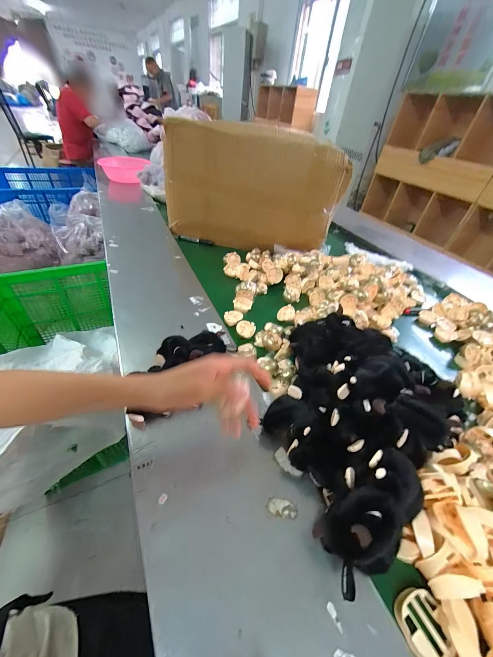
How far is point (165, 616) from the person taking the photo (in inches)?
10.74

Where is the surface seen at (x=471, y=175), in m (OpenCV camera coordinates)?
(1.598, -1.085, 1.791)

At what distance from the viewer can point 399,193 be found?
91.81 inches

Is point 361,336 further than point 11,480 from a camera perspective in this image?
No

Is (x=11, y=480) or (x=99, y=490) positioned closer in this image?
(x=11, y=480)

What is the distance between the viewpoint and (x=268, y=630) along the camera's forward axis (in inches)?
10.58

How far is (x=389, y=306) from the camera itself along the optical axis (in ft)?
2.384

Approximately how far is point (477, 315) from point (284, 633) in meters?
0.813

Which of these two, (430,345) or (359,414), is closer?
(359,414)

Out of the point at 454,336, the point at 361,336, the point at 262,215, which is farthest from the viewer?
the point at 262,215

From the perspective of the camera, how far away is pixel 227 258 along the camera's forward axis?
886mm

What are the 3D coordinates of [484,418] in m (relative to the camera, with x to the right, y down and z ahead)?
(0.464, 0.175, 0.493)

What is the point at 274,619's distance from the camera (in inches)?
10.82

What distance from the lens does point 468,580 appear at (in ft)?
0.932

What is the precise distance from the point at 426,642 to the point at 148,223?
1200mm

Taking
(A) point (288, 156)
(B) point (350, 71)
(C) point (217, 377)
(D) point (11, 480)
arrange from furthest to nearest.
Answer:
(B) point (350, 71) > (A) point (288, 156) > (D) point (11, 480) > (C) point (217, 377)

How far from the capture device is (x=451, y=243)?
2148 mm

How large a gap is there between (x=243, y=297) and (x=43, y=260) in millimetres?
1224

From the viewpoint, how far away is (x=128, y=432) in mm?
408

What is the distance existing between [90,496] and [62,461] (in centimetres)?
35.4

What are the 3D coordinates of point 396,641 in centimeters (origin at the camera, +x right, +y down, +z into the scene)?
(16.0, 33.4, 26.9)

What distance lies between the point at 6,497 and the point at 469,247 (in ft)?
9.647

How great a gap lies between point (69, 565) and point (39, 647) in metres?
0.605
